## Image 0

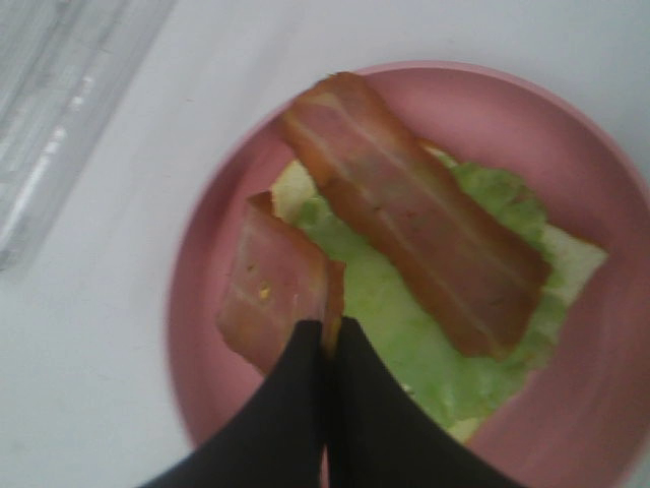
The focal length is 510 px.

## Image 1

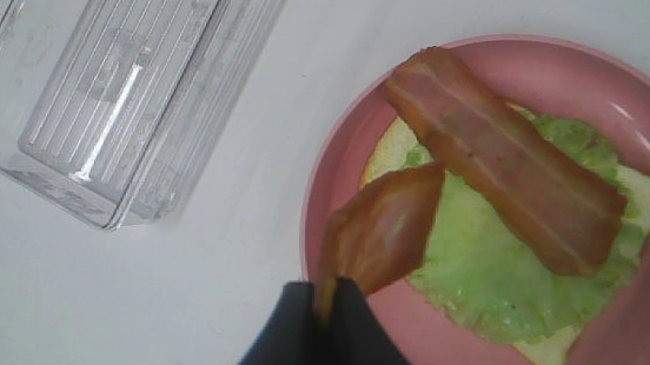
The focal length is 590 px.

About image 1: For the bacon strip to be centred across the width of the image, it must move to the left.
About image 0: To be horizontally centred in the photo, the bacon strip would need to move left.
